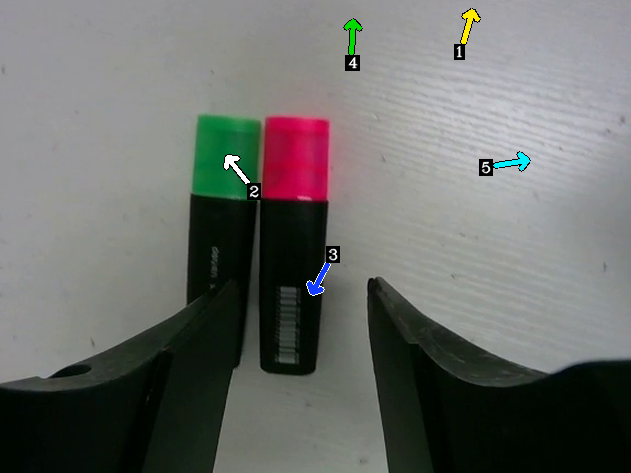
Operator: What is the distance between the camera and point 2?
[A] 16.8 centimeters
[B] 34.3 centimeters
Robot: A
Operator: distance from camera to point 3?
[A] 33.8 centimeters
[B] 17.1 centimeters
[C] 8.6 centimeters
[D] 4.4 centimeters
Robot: B
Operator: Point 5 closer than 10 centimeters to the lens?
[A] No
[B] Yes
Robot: A
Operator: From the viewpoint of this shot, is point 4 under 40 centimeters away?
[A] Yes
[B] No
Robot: A
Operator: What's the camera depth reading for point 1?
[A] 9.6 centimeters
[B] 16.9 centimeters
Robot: B
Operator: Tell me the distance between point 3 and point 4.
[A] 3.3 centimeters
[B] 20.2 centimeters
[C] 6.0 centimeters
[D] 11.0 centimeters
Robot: D
